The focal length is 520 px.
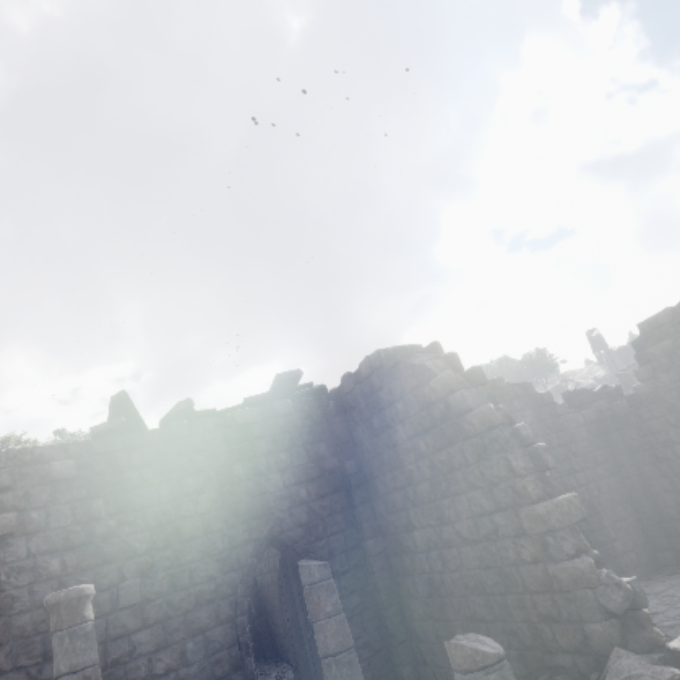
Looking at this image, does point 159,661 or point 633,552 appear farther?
point 633,552

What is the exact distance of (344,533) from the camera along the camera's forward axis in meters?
11.8

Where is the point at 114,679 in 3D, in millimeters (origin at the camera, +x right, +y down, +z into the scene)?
(-3882, 5851, 8920)

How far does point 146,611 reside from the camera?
957 centimetres

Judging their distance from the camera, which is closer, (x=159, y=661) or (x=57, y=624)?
(x=57, y=624)

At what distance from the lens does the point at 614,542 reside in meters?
15.2

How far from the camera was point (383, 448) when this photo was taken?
11425mm

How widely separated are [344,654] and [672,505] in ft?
41.0

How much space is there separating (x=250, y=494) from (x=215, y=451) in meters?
1.21

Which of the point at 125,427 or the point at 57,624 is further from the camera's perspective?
the point at 125,427

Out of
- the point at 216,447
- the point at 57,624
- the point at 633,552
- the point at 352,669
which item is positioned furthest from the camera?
the point at 633,552

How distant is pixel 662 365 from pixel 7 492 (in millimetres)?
16901

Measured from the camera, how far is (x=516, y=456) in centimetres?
836

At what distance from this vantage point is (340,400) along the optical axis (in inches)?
513

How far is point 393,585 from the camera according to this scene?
11.4m

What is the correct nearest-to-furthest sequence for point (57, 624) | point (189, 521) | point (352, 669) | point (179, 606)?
point (57, 624)
point (352, 669)
point (179, 606)
point (189, 521)

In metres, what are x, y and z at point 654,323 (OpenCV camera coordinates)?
(9.32, -0.43, 15.55)

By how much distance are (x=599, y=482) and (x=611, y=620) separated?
32.6 ft

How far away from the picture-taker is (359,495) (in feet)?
39.5

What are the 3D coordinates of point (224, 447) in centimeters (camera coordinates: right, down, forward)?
(-258, 243, 1157)

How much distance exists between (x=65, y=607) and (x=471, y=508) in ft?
20.6

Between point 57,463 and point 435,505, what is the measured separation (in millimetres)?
7275

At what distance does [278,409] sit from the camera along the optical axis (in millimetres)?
12404
